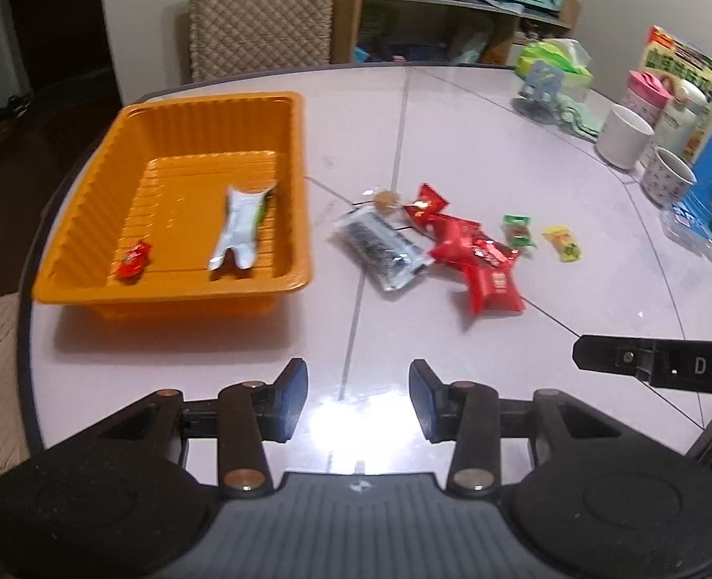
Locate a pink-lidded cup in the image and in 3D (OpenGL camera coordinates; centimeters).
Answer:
(646, 94), at (51.4, 33.7, -48.2)

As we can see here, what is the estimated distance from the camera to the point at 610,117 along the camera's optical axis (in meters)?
0.489

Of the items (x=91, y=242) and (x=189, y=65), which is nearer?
(x=91, y=242)

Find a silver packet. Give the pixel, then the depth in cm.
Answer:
[240,228], 32.8 cm

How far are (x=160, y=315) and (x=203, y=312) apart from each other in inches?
1.56

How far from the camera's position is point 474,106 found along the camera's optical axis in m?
0.571

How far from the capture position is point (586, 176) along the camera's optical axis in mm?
494

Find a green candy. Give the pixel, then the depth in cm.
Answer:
[518, 230], 38.0 cm

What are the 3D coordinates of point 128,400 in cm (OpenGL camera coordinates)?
(-17.4, -8.7, -25.5)

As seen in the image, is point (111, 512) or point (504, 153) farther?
point (504, 153)

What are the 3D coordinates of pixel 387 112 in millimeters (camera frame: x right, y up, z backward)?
(45, 254, -521)

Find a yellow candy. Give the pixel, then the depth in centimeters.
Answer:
(561, 244), 38.4 centimeters

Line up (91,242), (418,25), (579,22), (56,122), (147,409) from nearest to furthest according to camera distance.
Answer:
1. (147,409)
2. (91,242)
3. (579,22)
4. (418,25)
5. (56,122)

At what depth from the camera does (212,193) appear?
385mm

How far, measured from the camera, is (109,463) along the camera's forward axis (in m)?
0.058

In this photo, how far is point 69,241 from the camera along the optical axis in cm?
25.9

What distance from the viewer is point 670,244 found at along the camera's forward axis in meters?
0.433

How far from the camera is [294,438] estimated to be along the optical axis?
259 millimetres

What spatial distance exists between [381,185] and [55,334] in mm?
369

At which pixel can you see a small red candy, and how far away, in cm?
(131, 260), 30.6 cm

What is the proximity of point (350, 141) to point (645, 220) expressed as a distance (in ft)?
1.454

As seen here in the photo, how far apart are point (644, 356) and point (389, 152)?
391 mm

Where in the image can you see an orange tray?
(82, 287)
